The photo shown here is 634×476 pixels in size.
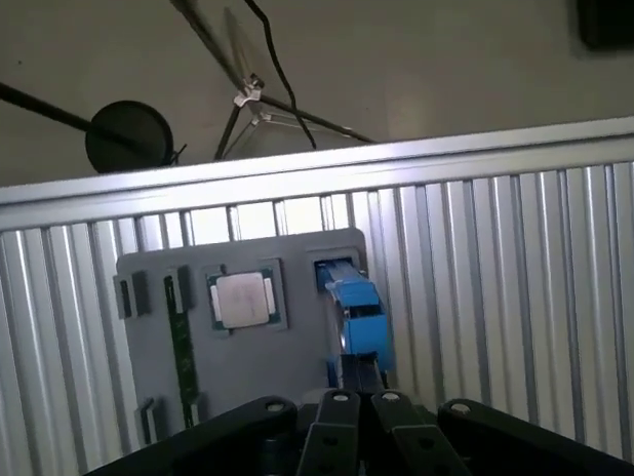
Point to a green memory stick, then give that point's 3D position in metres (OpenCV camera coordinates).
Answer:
[176,332], at (-0.113, 0.076, 0.326)

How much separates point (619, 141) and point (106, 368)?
47.9cm

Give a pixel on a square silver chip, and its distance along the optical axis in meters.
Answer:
(243,299), 0.325 meters

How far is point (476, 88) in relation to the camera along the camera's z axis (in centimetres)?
114.7

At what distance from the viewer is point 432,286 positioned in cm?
34.8

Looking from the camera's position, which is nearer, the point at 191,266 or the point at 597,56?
the point at 191,266

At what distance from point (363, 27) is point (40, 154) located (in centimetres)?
98.2

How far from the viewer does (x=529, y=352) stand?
34.9 centimetres

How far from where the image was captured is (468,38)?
114.8cm

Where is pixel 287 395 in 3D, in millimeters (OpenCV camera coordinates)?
(-24, 131, 335)

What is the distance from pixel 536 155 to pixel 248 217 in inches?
9.98

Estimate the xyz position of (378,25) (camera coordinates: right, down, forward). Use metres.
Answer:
(0.172, -0.601, 1.147)

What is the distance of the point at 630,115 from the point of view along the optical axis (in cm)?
114.9

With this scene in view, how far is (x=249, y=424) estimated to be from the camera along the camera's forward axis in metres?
0.102

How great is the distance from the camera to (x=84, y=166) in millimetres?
1146

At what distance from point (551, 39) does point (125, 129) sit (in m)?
1.210

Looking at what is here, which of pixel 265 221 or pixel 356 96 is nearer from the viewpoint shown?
pixel 265 221

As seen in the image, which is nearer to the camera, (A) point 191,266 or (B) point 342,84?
(A) point 191,266

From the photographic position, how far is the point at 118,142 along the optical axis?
1.066 meters
